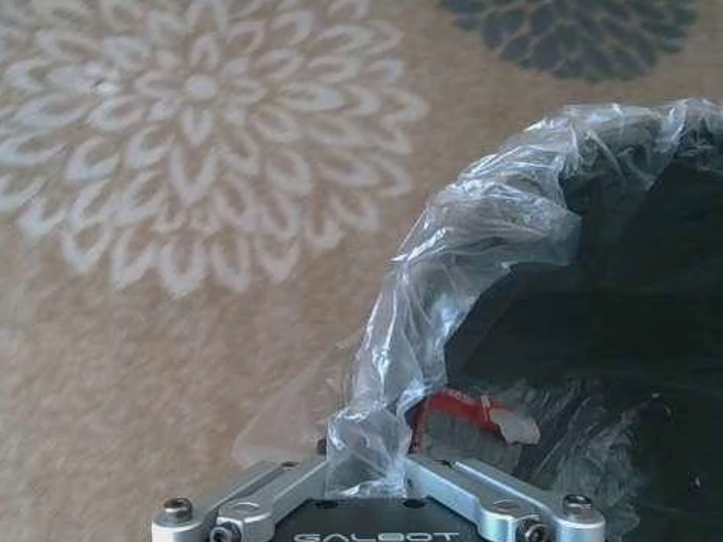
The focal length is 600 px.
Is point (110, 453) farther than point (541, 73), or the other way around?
point (541, 73)

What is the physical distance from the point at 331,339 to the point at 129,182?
232 mm

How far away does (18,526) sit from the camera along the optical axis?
403mm

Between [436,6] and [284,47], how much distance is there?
192 millimetres

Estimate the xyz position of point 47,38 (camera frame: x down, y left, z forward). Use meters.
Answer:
(-0.229, 0.309, 0.584)

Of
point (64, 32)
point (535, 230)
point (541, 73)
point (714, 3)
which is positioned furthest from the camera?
point (714, 3)

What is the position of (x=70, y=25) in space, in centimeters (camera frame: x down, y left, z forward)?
(-24.6, 29.2, 59.6)

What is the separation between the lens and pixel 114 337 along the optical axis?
0.474 metres

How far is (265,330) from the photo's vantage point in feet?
1.650

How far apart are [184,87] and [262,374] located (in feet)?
0.986

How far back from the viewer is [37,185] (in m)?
0.516

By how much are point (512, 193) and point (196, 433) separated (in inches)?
14.19

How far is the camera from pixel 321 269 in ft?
1.764

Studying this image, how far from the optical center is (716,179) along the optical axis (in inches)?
8.21

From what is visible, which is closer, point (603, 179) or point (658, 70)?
point (603, 179)

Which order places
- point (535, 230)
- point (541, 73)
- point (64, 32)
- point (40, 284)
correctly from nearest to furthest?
point (535, 230) → point (40, 284) → point (64, 32) → point (541, 73)

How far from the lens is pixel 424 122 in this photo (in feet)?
2.076

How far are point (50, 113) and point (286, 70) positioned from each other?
23.2 cm

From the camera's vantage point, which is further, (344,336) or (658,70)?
(658,70)

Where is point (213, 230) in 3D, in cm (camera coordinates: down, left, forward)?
(-3.6, 13.3, 53.3)

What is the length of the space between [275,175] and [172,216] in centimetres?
10.5

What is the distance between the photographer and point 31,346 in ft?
1.500

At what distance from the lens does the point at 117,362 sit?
0.466m
